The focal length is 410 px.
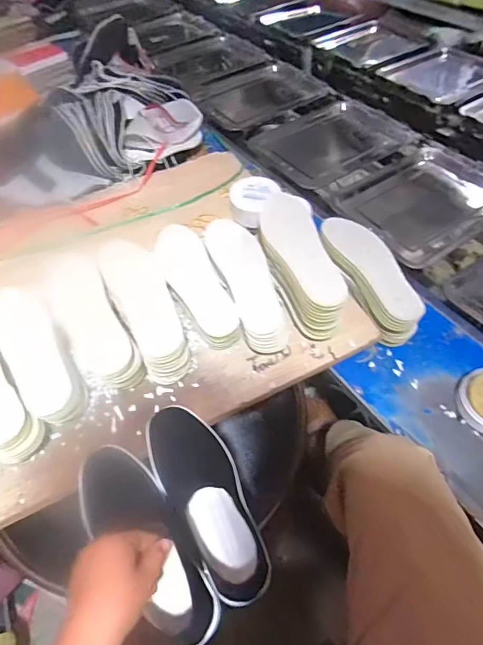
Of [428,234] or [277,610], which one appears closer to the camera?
[277,610]

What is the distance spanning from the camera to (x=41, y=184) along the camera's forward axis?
0.889 metres

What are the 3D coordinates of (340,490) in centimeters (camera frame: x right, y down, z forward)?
(14.7, 24.8, 60.3)

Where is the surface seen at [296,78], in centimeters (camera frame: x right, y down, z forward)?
(17.5, -77.1, 129.6)

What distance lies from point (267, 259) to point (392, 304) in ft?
0.731

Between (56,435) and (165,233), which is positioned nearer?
(56,435)

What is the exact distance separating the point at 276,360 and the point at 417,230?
2.922ft

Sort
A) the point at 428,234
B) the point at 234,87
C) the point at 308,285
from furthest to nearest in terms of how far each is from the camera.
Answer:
the point at 234,87 > the point at 428,234 > the point at 308,285

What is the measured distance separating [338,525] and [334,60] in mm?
1454

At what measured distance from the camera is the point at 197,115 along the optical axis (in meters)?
0.977

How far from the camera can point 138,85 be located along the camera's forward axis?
105.7 centimetres

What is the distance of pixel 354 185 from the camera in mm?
1221

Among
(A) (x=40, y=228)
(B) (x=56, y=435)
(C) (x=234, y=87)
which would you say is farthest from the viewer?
(C) (x=234, y=87)

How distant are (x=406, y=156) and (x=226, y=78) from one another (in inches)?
30.15

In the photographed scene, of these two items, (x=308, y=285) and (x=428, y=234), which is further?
(x=428, y=234)

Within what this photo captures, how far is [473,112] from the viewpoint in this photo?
119.9 cm

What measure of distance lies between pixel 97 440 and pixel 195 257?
0.334 metres

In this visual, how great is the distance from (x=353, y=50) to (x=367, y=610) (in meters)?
2.006

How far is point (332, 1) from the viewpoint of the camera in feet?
7.438

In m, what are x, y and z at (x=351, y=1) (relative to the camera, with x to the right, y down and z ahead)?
(0.600, -1.743, 2.222)

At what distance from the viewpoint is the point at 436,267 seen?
1.586 m

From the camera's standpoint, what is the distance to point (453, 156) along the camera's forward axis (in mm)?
992

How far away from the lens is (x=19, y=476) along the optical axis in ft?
1.904
